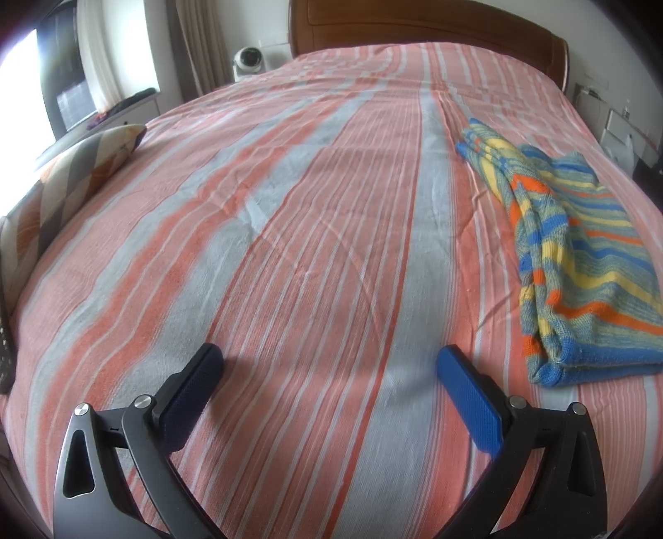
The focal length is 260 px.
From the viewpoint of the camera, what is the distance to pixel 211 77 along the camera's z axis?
4.390ft

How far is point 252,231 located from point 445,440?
5.56 inches

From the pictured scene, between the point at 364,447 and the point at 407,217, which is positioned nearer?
the point at 364,447

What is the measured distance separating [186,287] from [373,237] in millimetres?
103

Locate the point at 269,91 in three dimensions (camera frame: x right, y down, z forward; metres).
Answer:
(-0.132, -0.408, 0.453)

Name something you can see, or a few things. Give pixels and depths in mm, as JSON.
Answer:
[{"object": "striped bedsheet", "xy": [314, 248], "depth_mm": 133}]

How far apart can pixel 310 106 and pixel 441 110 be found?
0.204m

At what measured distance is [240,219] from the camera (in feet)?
0.499

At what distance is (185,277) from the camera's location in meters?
0.125

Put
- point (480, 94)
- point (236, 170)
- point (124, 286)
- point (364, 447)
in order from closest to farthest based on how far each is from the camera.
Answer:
point (364, 447) < point (124, 286) < point (236, 170) < point (480, 94)

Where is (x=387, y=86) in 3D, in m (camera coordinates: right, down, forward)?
(0.130, -0.424, 0.452)

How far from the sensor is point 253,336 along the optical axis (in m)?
0.103

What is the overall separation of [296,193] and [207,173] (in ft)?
0.328

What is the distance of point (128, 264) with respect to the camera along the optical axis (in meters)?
0.134

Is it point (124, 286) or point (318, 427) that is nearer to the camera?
point (318, 427)

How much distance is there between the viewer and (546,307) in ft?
0.281

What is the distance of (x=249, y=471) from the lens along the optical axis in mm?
67

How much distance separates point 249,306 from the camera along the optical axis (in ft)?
0.369
